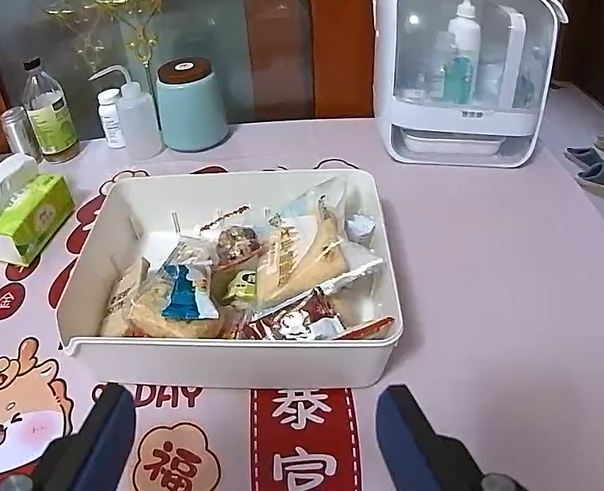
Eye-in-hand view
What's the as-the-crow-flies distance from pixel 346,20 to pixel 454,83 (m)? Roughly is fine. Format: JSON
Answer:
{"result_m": 0.22}
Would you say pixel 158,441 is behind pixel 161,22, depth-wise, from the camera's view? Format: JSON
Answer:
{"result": false}
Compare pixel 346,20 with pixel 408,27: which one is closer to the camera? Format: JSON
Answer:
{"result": "pixel 408,27"}
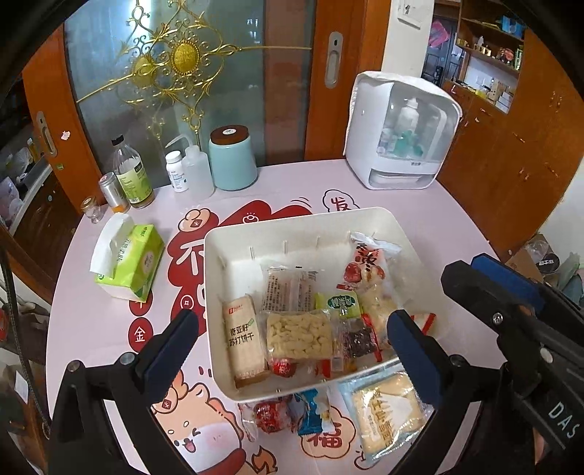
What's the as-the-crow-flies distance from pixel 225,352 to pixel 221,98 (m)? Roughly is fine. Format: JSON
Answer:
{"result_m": 0.53}
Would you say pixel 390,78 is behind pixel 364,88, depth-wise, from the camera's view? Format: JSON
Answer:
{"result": false}
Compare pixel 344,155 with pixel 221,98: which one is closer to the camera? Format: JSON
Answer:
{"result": "pixel 221,98"}
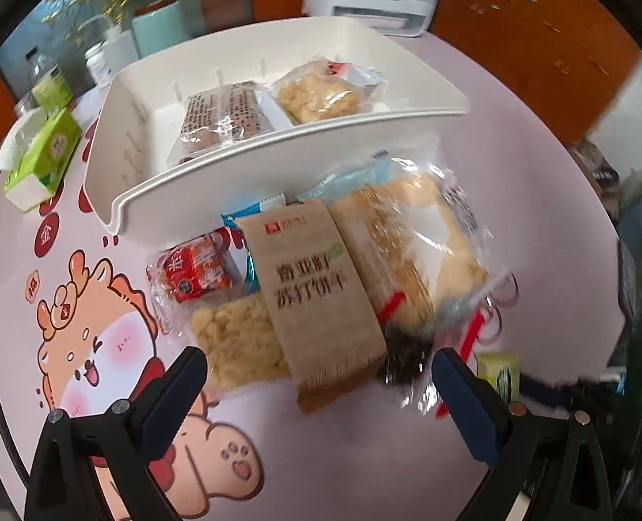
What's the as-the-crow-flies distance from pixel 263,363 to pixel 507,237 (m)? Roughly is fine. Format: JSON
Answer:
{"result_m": 0.26}
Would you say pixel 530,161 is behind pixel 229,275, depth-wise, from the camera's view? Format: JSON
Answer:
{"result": true}
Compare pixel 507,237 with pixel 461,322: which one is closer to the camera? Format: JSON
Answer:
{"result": "pixel 461,322"}
